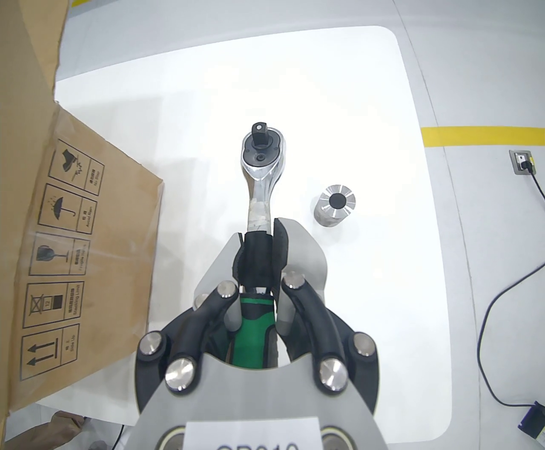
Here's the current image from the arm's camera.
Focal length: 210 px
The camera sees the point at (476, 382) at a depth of 72.1 centimeters.
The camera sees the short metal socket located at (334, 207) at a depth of 22.2 centimeters.
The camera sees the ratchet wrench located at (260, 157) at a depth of 13.9 centimeters.
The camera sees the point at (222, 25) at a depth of 110.4 centimeters.
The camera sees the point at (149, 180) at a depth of 27.2 centimeters.
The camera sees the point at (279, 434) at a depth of 4.6 centimeters.
